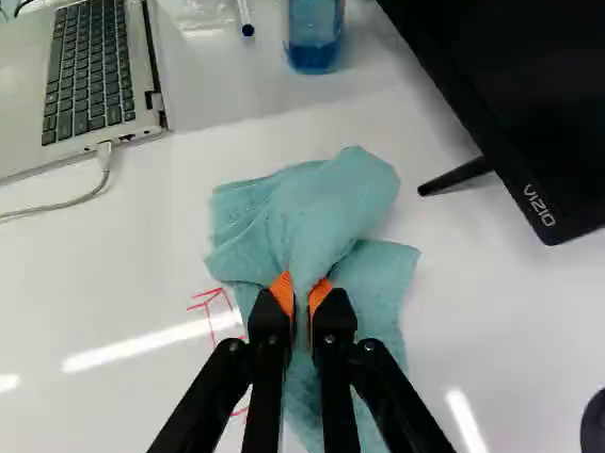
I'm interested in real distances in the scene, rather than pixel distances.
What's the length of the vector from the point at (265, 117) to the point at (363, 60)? 15.0cm
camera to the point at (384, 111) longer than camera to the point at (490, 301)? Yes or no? yes
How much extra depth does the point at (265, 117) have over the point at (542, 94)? 12.8cm
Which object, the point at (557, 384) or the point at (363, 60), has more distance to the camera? the point at (363, 60)
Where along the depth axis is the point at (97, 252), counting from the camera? 22.5cm
